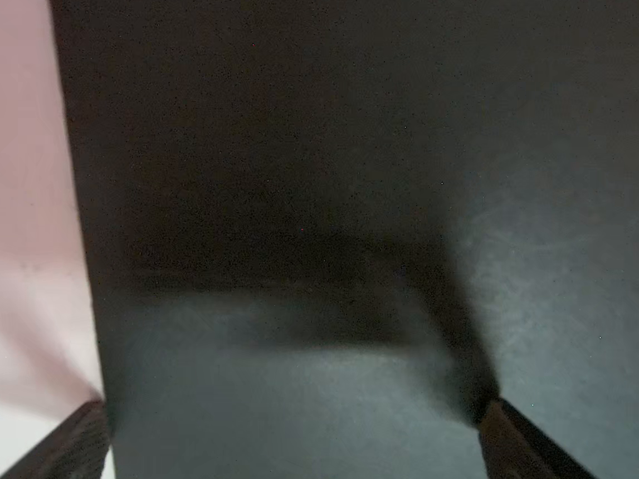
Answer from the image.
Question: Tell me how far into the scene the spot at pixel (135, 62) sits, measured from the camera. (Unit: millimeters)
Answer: 57 mm.

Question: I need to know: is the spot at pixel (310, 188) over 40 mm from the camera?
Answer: Yes.

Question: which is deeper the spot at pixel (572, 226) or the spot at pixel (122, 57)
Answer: The spot at pixel (572, 226).

